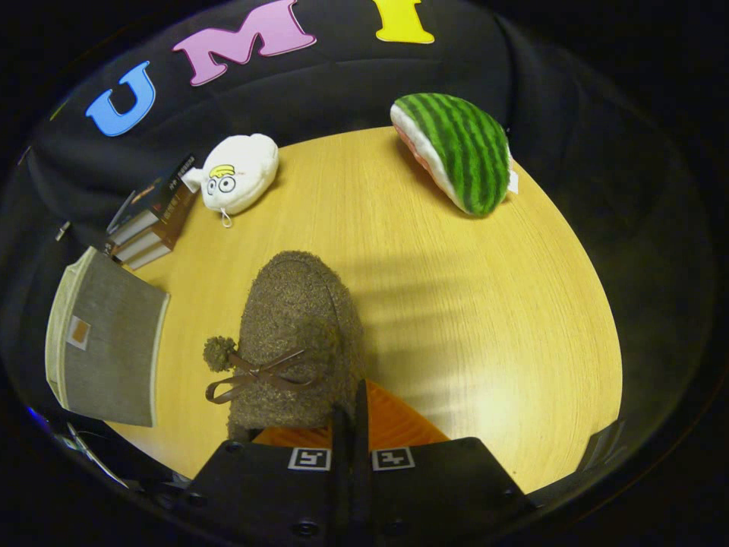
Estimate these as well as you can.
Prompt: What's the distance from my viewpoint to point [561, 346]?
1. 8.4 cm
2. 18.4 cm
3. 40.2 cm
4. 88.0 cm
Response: 2.

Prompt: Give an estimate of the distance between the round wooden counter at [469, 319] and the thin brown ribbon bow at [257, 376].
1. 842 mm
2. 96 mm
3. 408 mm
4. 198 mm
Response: 4.

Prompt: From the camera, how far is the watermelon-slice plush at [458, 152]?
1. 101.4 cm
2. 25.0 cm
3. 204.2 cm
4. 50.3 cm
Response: 2.

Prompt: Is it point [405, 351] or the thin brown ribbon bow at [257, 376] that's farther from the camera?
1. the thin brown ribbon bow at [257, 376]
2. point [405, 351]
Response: 2.

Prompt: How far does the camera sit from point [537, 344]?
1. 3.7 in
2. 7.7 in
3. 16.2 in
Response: 2.

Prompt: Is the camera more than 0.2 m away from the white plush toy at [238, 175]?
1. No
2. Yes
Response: 2.

